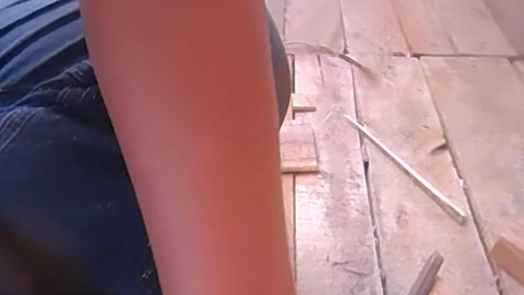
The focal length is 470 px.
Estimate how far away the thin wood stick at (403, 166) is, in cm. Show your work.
Endpoints: (343, 115), (463, 217)
Physical span ~ 16.3 cm
Span in pixels = sqrt((463 - 343)**2 + (217 - 115)**2) = 157 px
Depth = focal length * physical span / span in pixels = 470 * 16.3 / 157 = 48.8 cm
